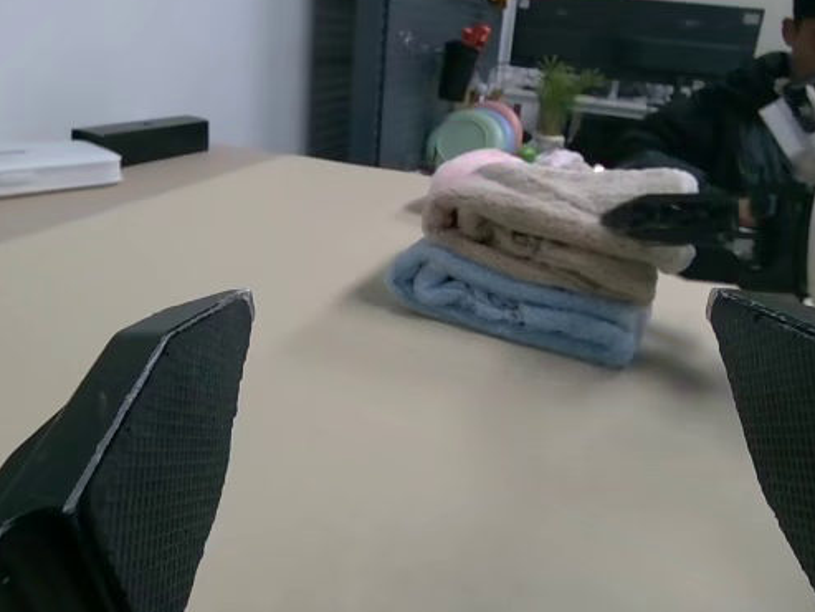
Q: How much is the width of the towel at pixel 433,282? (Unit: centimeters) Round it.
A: approx. 3 cm
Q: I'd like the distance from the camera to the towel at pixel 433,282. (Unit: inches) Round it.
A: approx. 16 in
